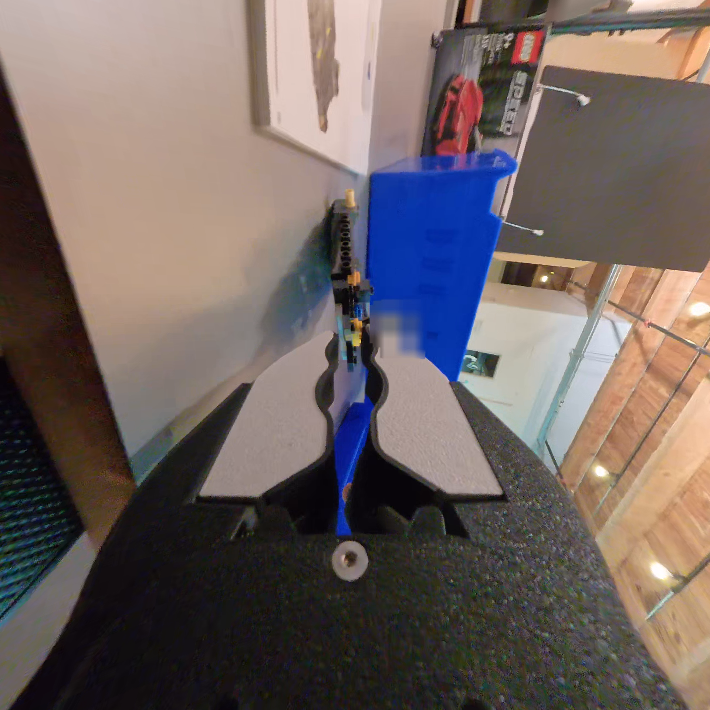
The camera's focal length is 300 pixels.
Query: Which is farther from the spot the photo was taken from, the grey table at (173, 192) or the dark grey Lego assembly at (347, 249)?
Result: The dark grey Lego assembly.
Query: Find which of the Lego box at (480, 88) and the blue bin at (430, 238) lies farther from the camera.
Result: The Lego box.
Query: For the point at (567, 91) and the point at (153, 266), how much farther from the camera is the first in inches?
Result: 16.3 inches.
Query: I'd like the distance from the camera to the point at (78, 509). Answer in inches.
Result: 3.5 inches.
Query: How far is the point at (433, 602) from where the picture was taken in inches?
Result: 1.8 inches.
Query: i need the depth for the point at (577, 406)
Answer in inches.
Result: 181.1 inches.
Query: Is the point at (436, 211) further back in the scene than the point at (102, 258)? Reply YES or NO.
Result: YES.
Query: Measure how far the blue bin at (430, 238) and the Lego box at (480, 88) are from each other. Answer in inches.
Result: 14.1 inches.
